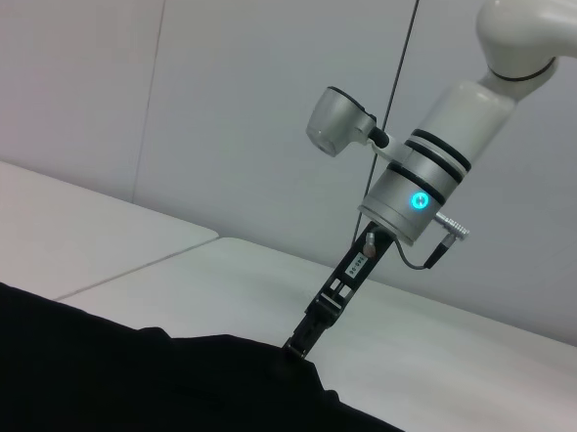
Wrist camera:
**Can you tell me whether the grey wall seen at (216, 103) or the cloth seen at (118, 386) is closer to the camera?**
The nearer one is the cloth.

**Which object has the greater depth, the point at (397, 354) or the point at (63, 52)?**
The point at (63, 52), by depth.

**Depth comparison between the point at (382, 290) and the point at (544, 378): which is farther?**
It would be the point at (382, 290).

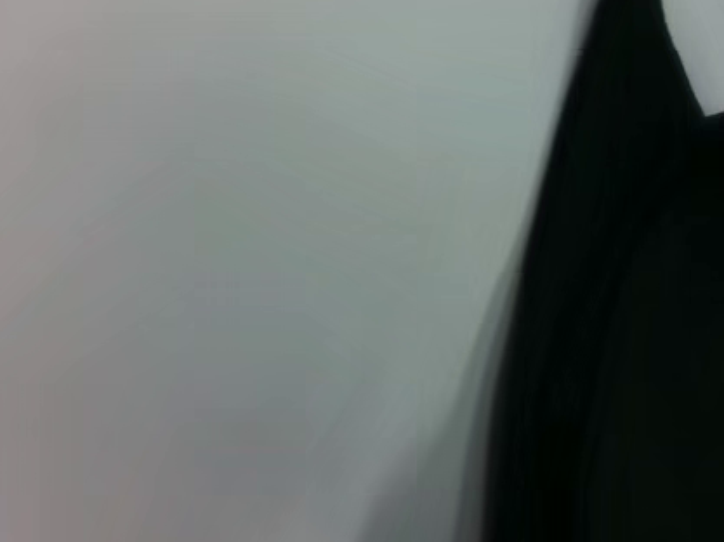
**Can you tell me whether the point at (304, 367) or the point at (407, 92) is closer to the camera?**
The nearer one is the point at (304, 367).

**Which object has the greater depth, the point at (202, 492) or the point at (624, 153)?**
The point at (624, 153), by depth.

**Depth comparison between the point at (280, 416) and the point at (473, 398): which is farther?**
It would be the point at (473, 398).

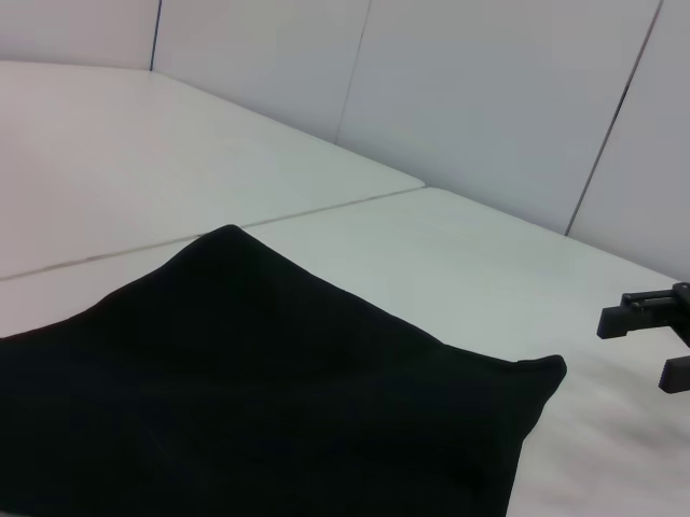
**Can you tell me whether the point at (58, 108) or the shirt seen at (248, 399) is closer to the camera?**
The nearer one is the shirt seen at (248, 399).

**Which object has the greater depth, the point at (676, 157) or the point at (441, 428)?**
The point at (676, 157), by depth.

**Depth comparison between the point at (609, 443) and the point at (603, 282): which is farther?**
It would be the point at (603, 282).

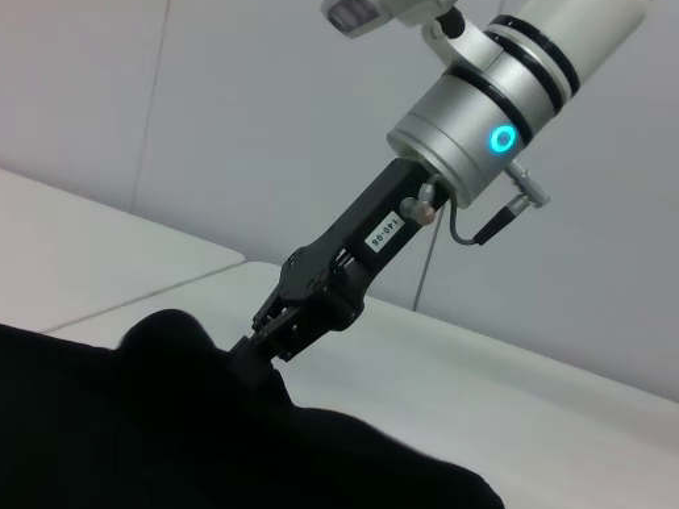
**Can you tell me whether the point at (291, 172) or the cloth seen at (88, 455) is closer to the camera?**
The nearer one is the cloth seen at (88, 455).

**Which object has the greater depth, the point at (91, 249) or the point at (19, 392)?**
The point at (91, 249), by depth.

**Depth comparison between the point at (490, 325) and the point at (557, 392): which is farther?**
It would be the point at (490, 325).

